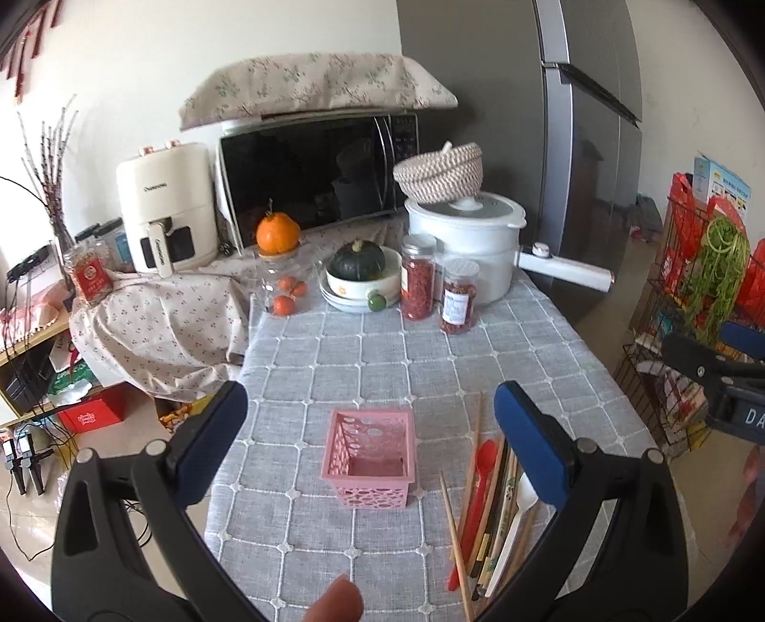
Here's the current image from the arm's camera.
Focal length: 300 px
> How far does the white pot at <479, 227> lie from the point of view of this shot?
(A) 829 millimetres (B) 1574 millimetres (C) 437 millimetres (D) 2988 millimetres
C
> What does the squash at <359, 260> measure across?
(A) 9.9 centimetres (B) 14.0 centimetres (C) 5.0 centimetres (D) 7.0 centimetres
A
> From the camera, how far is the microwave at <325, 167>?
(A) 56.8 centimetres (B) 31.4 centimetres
A
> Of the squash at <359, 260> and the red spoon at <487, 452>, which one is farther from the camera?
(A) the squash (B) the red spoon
A
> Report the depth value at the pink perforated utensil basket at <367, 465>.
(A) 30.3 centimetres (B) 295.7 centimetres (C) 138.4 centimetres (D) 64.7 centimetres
A
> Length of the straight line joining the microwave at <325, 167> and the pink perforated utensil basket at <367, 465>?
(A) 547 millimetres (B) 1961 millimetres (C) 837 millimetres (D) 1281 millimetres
A
